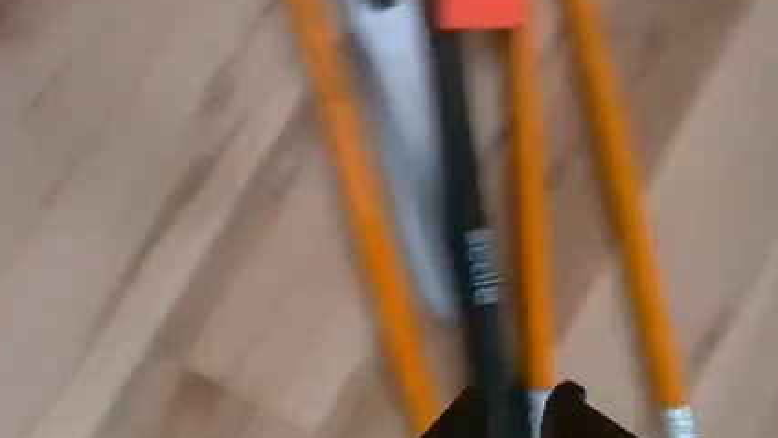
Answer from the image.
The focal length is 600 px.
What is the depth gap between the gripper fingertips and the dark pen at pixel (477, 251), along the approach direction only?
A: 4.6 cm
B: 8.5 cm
A
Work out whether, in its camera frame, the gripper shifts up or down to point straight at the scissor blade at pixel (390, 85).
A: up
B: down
A
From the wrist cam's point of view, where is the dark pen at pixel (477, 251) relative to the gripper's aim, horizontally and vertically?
0.8 cm left, 1.8 cm up
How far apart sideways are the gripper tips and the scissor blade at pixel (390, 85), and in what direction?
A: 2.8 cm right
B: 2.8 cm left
B
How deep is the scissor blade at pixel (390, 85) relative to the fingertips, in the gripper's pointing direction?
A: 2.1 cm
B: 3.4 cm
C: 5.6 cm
C
